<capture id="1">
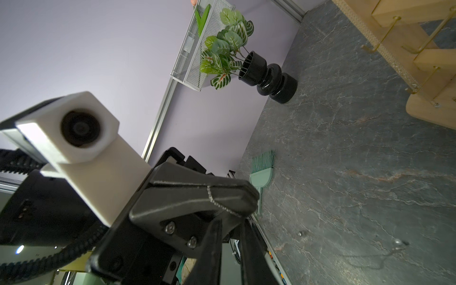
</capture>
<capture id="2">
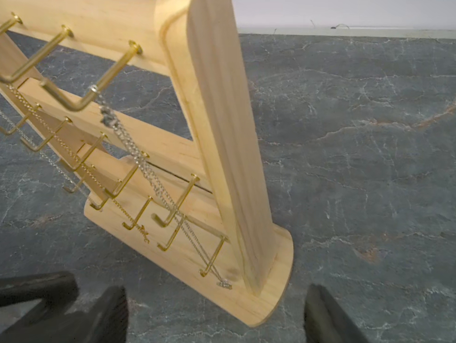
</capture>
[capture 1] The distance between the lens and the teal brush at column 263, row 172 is fifty-three centimetres.
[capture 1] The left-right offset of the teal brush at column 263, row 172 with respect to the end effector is eleven centimetres to the right.
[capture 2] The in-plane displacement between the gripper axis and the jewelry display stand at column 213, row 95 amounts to zero centimetres to the left and five centimetres up.
